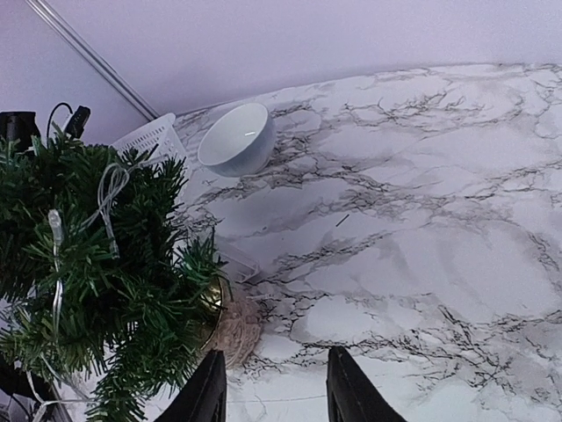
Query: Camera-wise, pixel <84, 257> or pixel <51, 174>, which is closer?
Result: pixel <84, 257>
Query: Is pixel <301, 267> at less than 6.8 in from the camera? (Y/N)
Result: N
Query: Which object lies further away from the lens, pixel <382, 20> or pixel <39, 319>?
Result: pixel <382, 20>
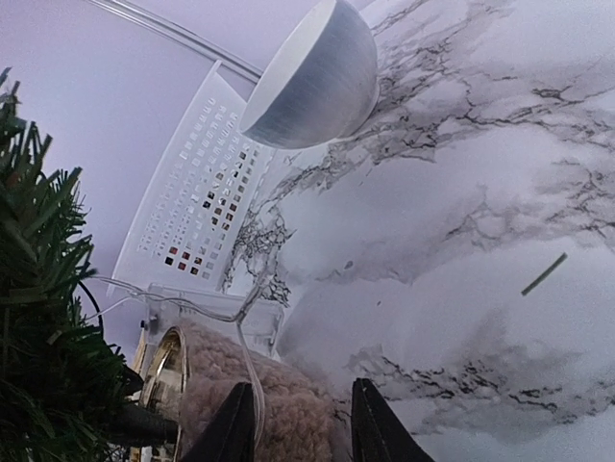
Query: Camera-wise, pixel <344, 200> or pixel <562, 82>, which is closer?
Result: pixel <562, 82>
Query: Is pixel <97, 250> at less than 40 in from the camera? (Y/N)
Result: Y
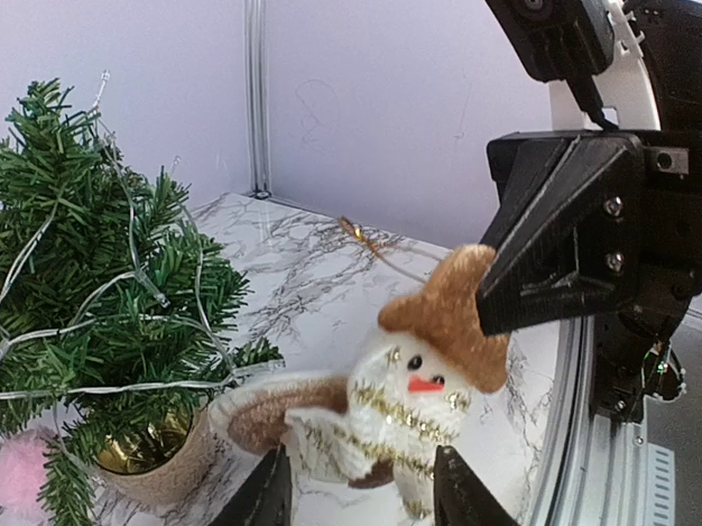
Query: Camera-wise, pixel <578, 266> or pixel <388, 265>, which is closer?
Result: pixel <578, 266>
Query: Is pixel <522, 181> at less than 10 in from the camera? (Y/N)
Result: Y
